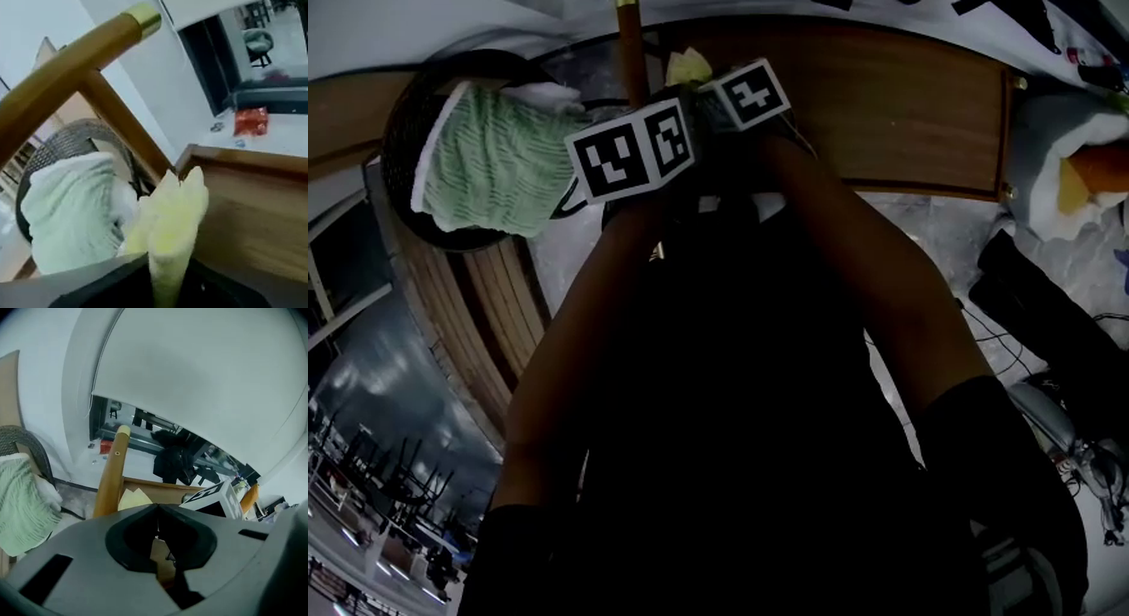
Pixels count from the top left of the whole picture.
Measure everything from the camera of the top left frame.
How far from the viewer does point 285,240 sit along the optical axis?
0.085 metres

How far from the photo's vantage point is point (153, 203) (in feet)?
0.400

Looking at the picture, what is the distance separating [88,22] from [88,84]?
0.395 meters

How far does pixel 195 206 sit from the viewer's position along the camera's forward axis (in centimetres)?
10.1

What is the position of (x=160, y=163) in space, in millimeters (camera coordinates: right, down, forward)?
(6, 8, 158)

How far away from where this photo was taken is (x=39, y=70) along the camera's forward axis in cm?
9.4

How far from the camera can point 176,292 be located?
0.277 feet

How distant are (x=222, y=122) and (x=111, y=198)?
47.6 centimetres

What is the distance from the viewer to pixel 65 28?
0.460 m

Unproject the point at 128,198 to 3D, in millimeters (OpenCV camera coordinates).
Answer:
(-70, 123, 501)

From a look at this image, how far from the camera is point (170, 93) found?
0.542m

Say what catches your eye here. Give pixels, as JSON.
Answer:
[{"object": "yellow cloth", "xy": [175, 214]}]

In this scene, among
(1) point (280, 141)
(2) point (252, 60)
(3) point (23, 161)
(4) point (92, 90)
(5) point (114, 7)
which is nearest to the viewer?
(4) point (92, 90)

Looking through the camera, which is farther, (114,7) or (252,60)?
(252,60)

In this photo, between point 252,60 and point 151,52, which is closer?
point 151,52

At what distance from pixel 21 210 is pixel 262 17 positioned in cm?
516.4

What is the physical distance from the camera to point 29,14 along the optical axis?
51.3cm

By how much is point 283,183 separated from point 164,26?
1.801ft
